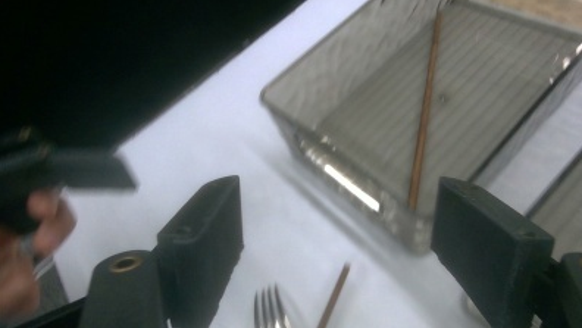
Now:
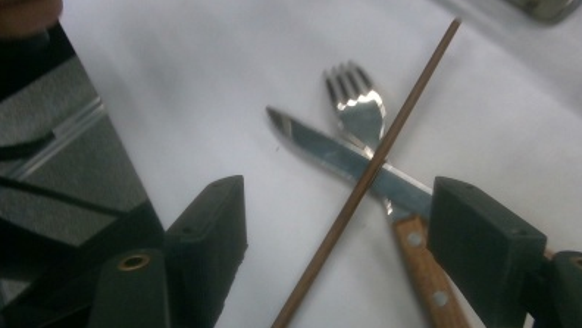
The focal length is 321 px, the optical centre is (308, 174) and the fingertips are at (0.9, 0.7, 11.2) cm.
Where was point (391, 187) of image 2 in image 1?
out of view
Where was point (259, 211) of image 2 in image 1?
out of view
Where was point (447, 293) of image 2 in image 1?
out of view
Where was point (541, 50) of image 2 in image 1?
[416, 277]
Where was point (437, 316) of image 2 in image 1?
out of view
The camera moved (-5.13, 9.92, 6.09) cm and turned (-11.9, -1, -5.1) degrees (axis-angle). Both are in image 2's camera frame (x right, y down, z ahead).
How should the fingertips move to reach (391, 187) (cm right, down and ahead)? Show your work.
In image 1: out of view, so can't triangulate
Depth by eye: about 15.9 cm
Right of the camera = (x - centre x) * depth / focal length = (391 - 308) * 15.9 / 321 = 4.1 cm
Down from the camera = (y - centre y) * depth / focal length = (187 - 174) * 15.9 / 321 = 0.6 cm
Offset = (right, down, depth) - fingertips = (4.1, 0.6, 15.9) - (0.9, 0.7, 11.2) = (3.2, -0.1, 4.7) cm
Between the fingers? no
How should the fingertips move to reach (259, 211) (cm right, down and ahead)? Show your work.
In image 1: out of view, so can't triangulate
Depth by eye: about 17.8 cm
Right of the camera = (x - centre x) * depth / focal length = (259 - 308) * 17.8 / 321 = -2.7 cm
Down from the camera = (y - centre y) * depth / focal length = (211 - 174) * 17.8 / 321 = 2.1 cm
Offset = (right, down, depth) - fingertips = (-2.7, 2.1, 17.8) - (0.9, 0.7, 11.2) = (-3.6, 1.4, 6.6) cm
Between the fingers? no
